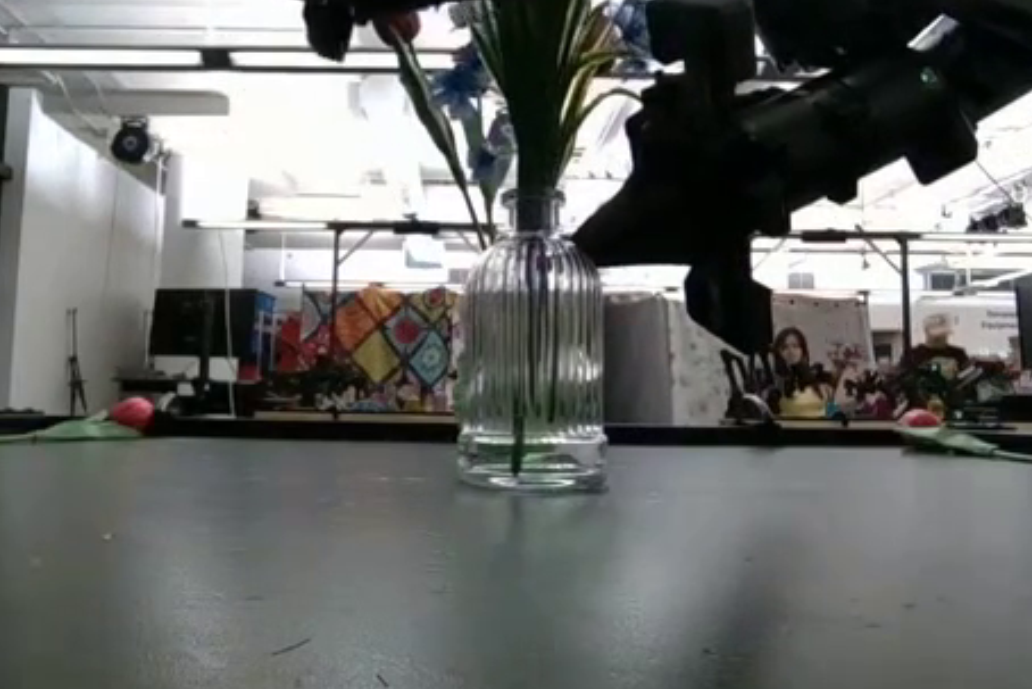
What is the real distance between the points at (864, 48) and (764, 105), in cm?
8.6
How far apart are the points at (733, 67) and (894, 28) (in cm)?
14.0
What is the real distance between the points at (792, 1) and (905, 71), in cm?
6.5
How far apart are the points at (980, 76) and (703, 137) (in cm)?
15.3
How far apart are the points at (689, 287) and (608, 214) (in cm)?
9.9
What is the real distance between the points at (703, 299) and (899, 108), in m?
0.135
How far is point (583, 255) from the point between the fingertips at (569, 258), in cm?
0.8
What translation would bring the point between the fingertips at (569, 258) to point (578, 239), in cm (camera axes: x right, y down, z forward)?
0.4, -0.8, -0.1
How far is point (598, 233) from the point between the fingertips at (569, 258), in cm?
1.8
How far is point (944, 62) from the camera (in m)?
0.377
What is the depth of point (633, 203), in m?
0.347
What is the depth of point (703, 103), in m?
0.336
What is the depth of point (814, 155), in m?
0.345
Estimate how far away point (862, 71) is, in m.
0.360
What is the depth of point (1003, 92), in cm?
36.7
